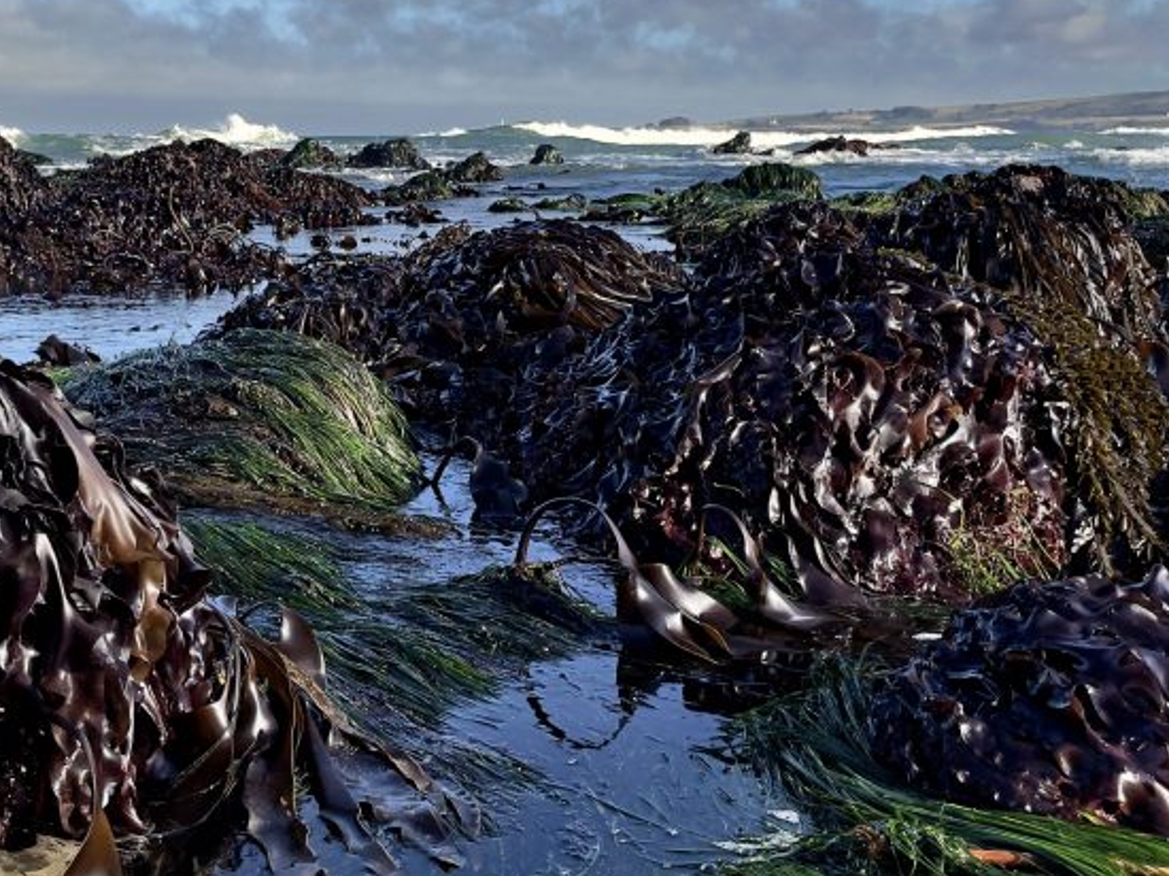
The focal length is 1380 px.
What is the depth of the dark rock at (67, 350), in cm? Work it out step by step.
Endpoints: (42, 339), (99, 364)
Physical size ≈ 29.0 cm
Size in pixels = sqrt((99 - 42)^2 + (364 - 339)^2) = 62 px
Distance = focal length * physical size / size in pixels = 1380 * 29.0 / 62 = 645.5 cm
